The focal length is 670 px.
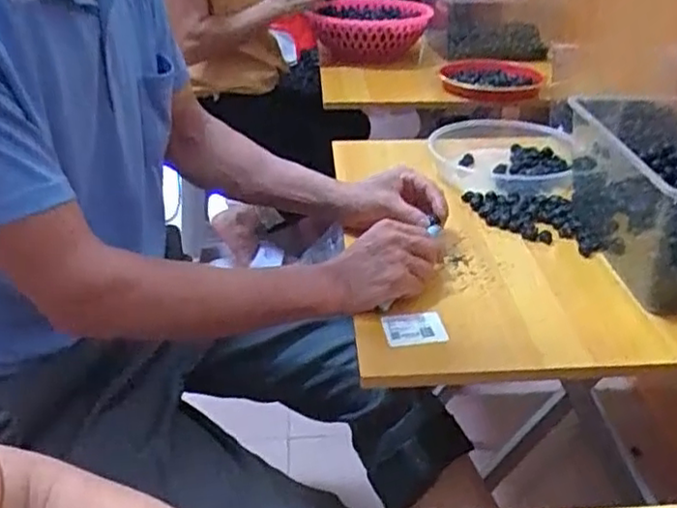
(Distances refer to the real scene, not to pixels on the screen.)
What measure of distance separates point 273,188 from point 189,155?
0.434 ft

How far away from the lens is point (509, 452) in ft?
2.977

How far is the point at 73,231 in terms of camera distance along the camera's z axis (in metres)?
0.551

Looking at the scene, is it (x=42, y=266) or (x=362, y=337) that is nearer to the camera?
(x=42, y=266)

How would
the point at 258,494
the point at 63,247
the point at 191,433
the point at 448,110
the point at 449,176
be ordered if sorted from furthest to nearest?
1. the point at 448,110
2. the point at 449,176
3. the point at 191,433
4. the point at 258,494
5. the point at 63,247

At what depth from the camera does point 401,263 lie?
0.676 m

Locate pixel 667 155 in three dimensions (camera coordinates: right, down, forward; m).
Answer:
(0.433, -0.130, 0.875)

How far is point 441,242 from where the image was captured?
82.9 centimetres

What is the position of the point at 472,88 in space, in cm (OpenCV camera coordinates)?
(28.6, -35.3, 143.4)

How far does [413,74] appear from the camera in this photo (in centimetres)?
157.7

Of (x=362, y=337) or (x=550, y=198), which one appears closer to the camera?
(x=362, y=337)

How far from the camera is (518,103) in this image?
138.2 centimetres

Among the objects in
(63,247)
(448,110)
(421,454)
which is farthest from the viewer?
(448,110)

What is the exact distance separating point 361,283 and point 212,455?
24.9 cm

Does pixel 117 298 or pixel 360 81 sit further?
pixel 360 81

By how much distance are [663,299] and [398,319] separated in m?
0.269

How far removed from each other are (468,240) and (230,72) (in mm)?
870

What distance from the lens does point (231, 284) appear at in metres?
0.613

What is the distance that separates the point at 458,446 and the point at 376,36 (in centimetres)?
102.8

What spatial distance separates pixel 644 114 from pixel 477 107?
0.501 m

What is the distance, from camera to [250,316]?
64.7 centimetres

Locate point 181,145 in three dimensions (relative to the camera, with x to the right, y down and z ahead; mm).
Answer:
(-207, -143, 896)

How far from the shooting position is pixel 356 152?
112.0 centimetres
